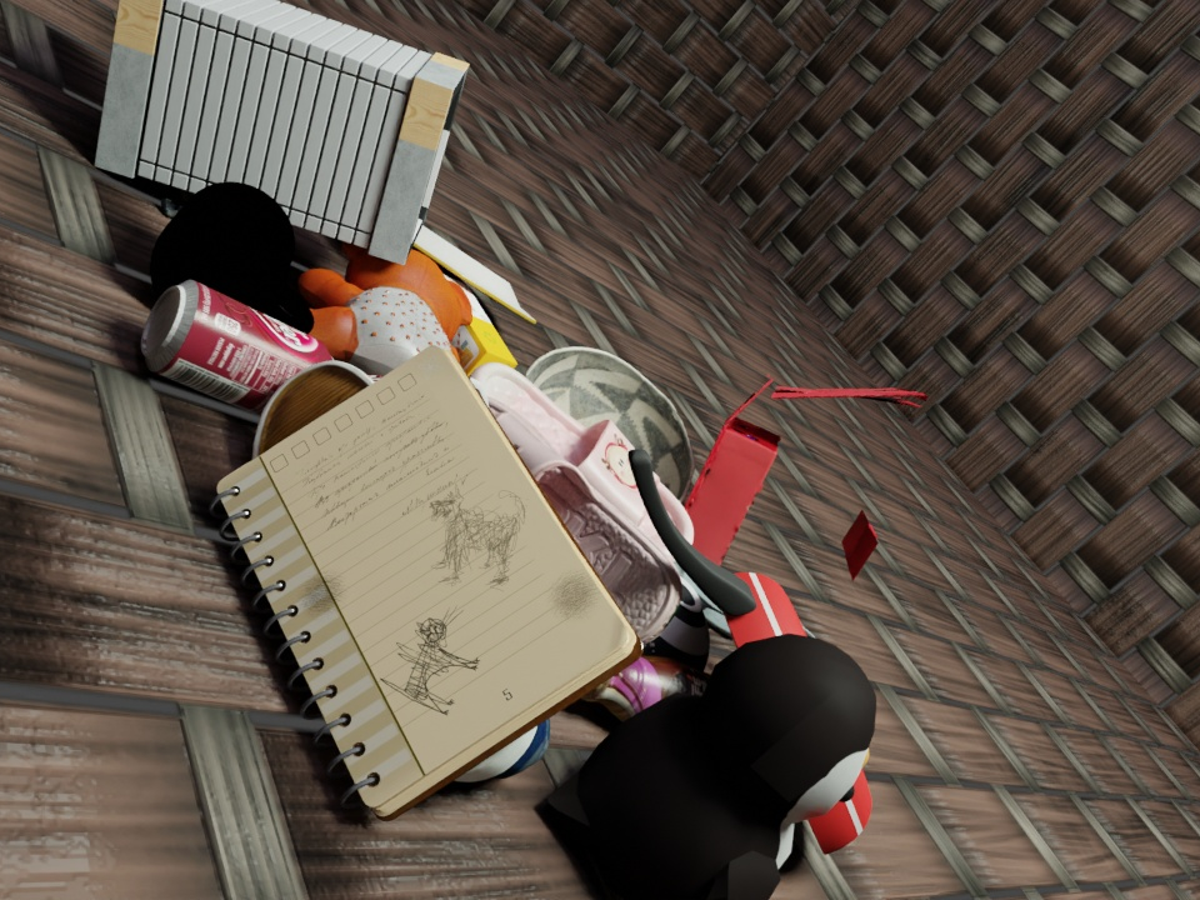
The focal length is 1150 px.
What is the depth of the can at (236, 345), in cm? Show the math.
Opposite edges: (167, 288), (324, 361)
Real size across the line of sight ~ 11.4 cm
Size in the image = sqrt((324 - 167)**2 + (361 - 288)**2) = 173 px
Depth = focal length * real size / size in the image = 1150 * 11.4 / 173 = 75.8 cm
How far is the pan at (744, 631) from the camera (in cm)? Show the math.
Opposite edges: (645, 450), (846, 845)
Real size across the line of sight ~ 31.1 cm
Size in the image = sqrt((846 - 645)**2 + (845 - 450)**2) = 443 px
Depth = focal length * real size / size in the image = 1150 * 31.1 / 443 = 80.7 cm
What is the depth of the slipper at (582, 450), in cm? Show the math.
Opposite edges: (471, 382), (693, 531)
Real size across the line of sight ~ 21.2 cm
Size in the image = sqrt((693 - 471)**2 + (531 - 382)**2) = 267 px
Depth = focal length * real size / size in the image = 1150 * 21.2 / 267 = 91.3 cm
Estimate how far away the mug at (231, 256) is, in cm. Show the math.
Opposite edges: (149, 273), (299, 274)
Real size across the line of sight ~ 10.7 cm
Size in the image = sqrt((299 - 149)**2 + (274 - 273)**2) = 150 px
Depth = focal length * real size / size in the image = 1150 * 10.7 / 150 = 82.0 cm
